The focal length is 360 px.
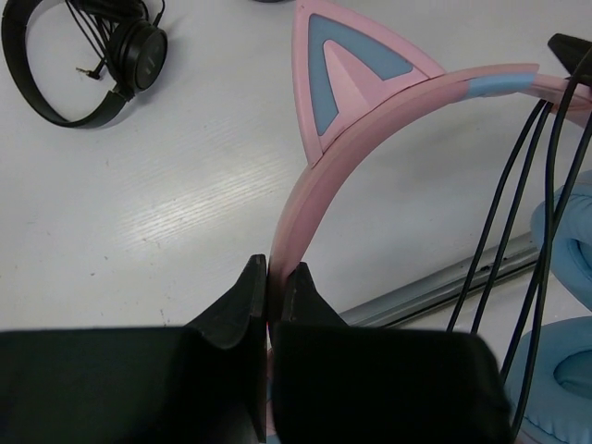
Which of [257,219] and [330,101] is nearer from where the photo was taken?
[330,101]

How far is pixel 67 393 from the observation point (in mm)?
32

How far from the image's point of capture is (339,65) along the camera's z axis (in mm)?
116

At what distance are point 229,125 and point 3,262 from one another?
0.312 metres

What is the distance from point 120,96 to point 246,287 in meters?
0.347

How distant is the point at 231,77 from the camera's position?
1.330 feet

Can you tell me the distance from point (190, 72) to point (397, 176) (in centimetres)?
26.2

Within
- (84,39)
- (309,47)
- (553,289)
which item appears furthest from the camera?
(553,289)

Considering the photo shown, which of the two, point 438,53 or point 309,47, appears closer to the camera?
point 309,47

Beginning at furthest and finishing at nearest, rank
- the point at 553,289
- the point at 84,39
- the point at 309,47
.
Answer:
the point at 553,289 → the point at 84,39 → the point at 309,47

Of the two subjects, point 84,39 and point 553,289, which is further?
point 553,289

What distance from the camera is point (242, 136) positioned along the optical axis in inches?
16.23

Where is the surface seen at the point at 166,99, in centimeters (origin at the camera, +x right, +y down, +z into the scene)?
(-14.6, -14.2, 40.7)

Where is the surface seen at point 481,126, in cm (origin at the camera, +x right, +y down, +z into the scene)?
(21.3, -11.4, 41.3)

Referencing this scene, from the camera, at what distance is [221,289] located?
0.429m

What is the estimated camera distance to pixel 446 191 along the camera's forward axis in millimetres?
420

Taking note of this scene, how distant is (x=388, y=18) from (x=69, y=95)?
36.6 centimetres

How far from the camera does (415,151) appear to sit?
41.6cm

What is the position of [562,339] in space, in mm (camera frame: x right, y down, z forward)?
(123, 52, 166)

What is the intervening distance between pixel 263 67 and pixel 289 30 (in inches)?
1.98

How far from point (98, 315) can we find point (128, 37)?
1.016 feet

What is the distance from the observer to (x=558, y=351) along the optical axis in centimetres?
16.2

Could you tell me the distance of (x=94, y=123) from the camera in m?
0.384
